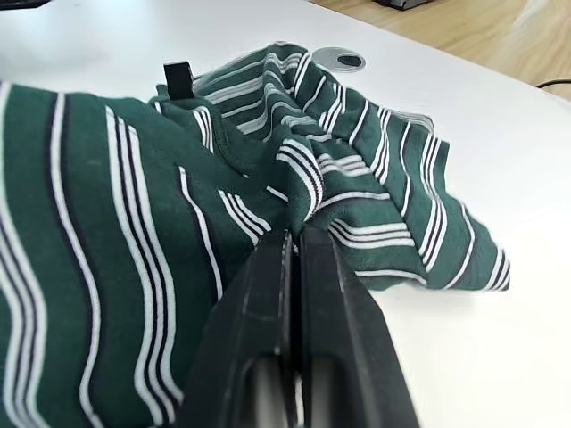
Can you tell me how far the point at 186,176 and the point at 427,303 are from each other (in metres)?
0.126

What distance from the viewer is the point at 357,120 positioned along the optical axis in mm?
150

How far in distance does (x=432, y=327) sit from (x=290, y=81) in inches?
6.41

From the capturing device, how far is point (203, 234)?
0.317 feet

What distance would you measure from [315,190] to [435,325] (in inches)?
3.58

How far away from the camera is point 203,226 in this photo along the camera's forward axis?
9.7 cm

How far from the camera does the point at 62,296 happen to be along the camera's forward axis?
0.319 feet

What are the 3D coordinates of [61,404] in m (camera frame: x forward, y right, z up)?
(0.100, -0.085, -0.066)

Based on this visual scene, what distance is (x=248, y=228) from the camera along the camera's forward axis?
105mm

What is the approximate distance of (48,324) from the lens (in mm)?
98

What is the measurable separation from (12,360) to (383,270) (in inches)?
5.71

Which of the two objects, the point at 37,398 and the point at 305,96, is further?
the point at 305,96

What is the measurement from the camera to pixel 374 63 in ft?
1.053

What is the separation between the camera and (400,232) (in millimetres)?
115

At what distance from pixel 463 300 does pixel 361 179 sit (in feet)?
0.273

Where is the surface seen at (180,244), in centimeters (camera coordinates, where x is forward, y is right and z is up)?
(9.5, -3.8, -0.6)

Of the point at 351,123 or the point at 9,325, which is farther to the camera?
the point at 351,123

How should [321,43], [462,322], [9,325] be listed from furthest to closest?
[321,43] → [462,322] → [9,325]

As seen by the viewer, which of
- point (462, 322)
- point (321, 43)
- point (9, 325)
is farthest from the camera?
point (321, 43)

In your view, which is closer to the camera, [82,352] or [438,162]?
[82,352]

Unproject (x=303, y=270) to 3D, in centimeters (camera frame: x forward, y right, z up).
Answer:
(6.7, 0.4, -1.1)

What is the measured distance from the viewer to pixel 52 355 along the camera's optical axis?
99mm

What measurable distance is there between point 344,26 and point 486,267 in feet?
1.316
